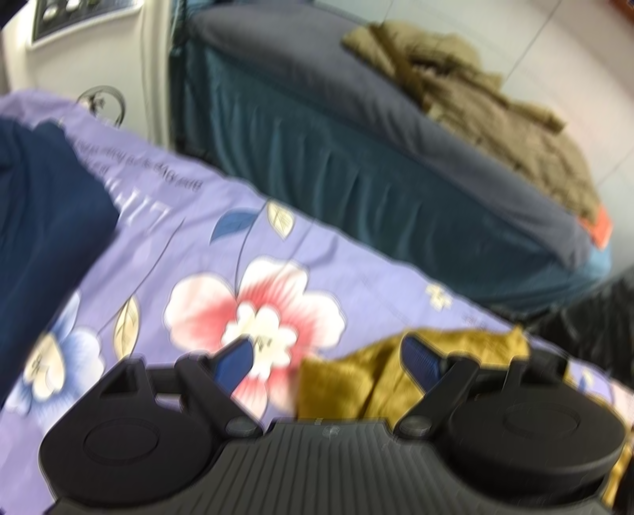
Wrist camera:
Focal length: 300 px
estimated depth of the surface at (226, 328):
231 mm
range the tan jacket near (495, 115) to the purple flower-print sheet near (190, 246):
652 mm
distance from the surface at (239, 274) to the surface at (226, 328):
53 mm
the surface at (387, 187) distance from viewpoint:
700 mm
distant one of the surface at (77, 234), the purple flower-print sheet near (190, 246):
The purple flower-print sheet near (190, 246)
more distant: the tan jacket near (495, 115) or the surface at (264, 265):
The tan jacket near (495, 115)
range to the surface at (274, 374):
227 mm
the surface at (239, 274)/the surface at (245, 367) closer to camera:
The surface at (245, 367)
